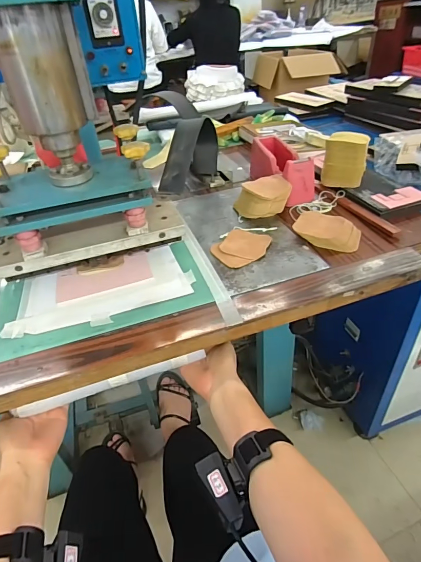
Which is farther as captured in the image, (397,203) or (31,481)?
(397,203)

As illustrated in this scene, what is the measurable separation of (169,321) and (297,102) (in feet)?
3.409

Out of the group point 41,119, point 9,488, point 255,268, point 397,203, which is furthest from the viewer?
point 397,203

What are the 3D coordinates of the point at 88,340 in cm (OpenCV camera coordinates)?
(-16.7, 7.9, 48.4)

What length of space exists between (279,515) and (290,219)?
1.634 ft

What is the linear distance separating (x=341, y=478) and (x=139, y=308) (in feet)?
2.984

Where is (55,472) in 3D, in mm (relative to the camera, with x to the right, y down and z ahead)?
(-392, 479, 912)

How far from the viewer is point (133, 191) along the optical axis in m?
0.505

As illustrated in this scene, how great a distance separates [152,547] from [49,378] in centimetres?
32.3

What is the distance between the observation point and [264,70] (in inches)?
92.50

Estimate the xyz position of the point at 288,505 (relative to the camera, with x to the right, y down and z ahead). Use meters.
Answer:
(0.073, 0.209, 0.345)

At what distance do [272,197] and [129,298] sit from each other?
0.332 m

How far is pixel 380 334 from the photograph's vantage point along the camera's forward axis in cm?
88.2

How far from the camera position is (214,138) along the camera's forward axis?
2.716 feet

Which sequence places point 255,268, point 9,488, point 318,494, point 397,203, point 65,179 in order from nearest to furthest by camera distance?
point 318,494 → point 9,488 → point 65,179 → point 255,268 → point 397,203

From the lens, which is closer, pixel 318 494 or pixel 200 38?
pixel 318 494

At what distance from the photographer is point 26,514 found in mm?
373

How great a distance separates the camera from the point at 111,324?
502 mm

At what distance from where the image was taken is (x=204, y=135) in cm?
82.8

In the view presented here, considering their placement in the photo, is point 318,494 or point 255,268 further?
point 255,268

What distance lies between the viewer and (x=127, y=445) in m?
1.080

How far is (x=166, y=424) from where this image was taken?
42.29 inches

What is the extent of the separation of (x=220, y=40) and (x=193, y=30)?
0.182 metres
